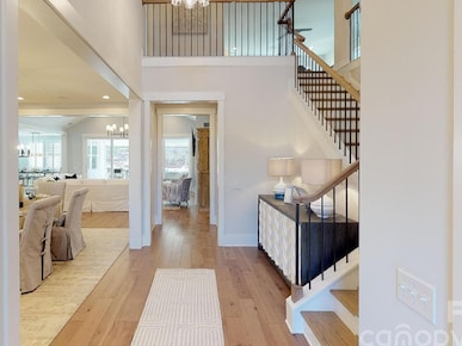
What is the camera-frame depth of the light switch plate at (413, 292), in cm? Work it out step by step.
Edge pixels: (397, 269), (435, 323)
Actual size parallel to the image plane ≈ 22.8 cm
Size in the image = √((435 − 397)² + (323 − 269)²) = 66 px
Focal length ≈ 310 px
Depth = focal length × actual size ÷ size in the image = 310 × 22.8 ÷ 66 = 107.1 cm
